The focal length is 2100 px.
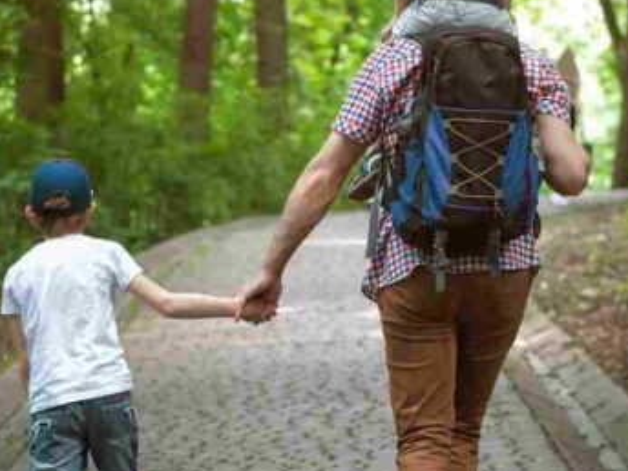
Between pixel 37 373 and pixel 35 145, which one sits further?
pixel 35 145

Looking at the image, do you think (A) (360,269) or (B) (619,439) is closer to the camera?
(B) (619,439)

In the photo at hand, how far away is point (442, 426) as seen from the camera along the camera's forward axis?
21.4ft

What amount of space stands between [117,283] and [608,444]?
18.6 ft

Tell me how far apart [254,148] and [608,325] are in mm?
13207

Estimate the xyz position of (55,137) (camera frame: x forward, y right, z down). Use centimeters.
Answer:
(2381, -291, -110)

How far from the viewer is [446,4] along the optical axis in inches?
253

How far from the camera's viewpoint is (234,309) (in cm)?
677

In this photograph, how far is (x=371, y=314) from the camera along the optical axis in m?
17.2

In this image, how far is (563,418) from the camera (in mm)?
12688

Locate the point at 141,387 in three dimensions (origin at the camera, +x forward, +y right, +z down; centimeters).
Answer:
(1362, -111, 98)

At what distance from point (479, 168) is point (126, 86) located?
19101mm

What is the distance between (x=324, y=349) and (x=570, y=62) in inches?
124

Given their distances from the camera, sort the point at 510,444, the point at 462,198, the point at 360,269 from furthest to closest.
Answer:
the point at 360,269, the point at 510,444, the point at 462,198

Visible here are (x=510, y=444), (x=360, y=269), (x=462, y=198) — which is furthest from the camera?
(x=360, y=269)

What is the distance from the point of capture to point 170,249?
22887mm

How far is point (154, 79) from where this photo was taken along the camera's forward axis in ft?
108

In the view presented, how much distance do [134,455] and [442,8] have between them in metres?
1.85

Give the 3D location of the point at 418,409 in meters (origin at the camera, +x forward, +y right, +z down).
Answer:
(6.51, 0.33, 0.54)

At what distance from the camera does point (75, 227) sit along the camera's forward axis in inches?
275

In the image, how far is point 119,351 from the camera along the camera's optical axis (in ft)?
23.2

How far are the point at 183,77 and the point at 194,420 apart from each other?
1697 cm
